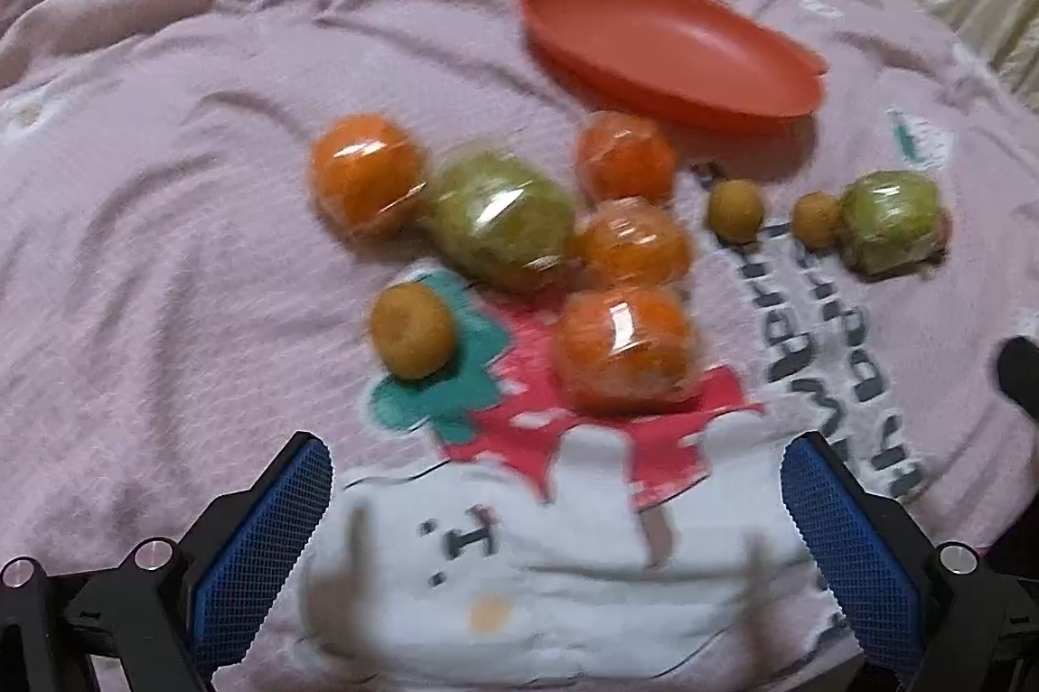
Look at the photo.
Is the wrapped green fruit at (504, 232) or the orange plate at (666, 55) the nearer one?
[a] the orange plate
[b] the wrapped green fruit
b
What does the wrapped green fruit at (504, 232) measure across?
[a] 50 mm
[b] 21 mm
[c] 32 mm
a
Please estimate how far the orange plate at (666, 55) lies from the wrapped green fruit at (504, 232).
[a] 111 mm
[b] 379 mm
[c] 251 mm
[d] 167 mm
d
